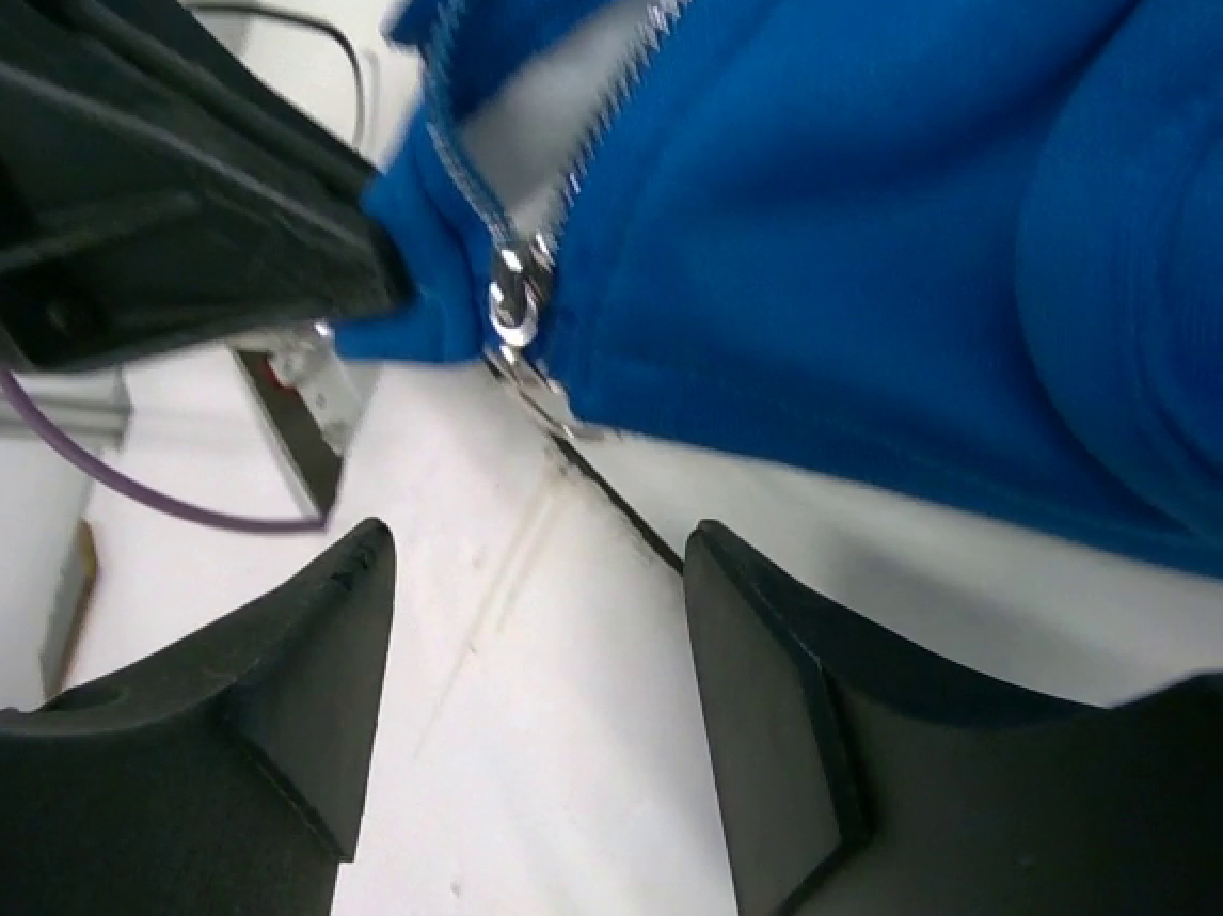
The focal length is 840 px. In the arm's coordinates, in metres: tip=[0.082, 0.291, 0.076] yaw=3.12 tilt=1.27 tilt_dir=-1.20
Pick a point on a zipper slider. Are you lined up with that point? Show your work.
Zipper slider: pixel (517, 295)
Spot straight below the gripper: (823, 557)
Gap right in the picture ≈ 0.025 m, after correcting for the viewing angle (in raw pixels, the point is left of the landing spot)
Gap up in the picture ≈ 0.033 m
Picture right, in the arm's axes = (cos(yaw), sin(yaw)) = (cos(3.12), sin(3.12)) = (-1.000, 0.022)
Picture up, in the arm's axes = (-sin(yaw), cos(yaw)) = (-0.022, -1.000)
Move = gap right · picture right + gap up · picture up = 0.025 · (-1.000, 0.022) + 0.033 · (-0.022, -1.000) = (-0.026, -0.032) m
New position = tip + move = (0.082, 0.291) + (-0.026, -0.032) = (0.056, 0.259) m
Distance to move = √((-0.026)² + (-0.032)²) = 0.041 m
Lined up (within 0.02 m)? 0.041 ≥ 0.02, so no
